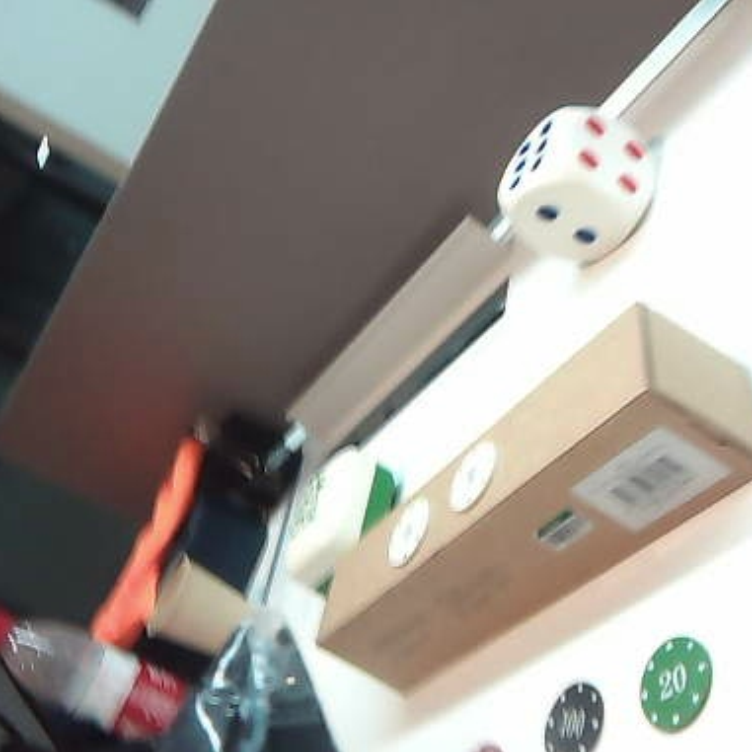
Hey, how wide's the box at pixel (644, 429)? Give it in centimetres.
8.8 cm
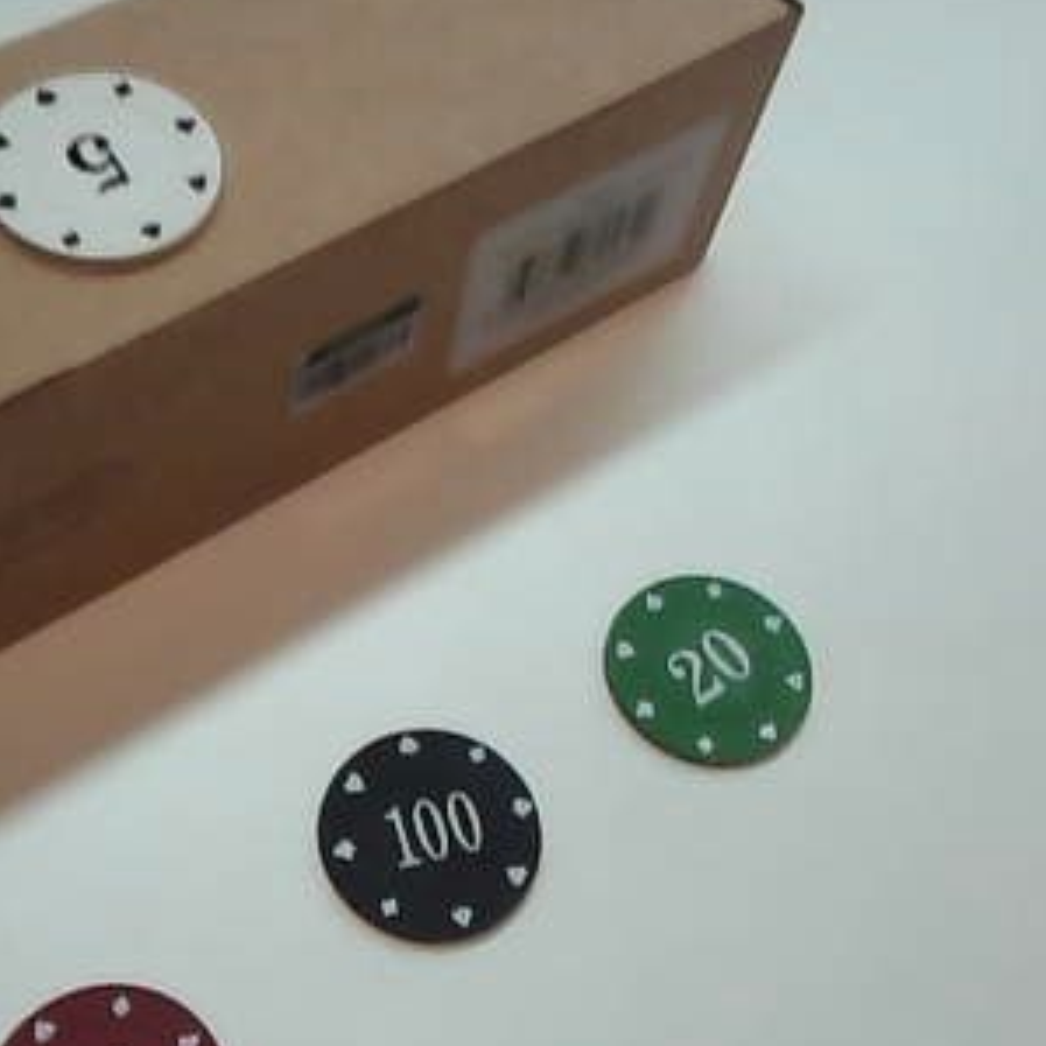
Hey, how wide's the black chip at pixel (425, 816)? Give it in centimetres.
3.8 cm
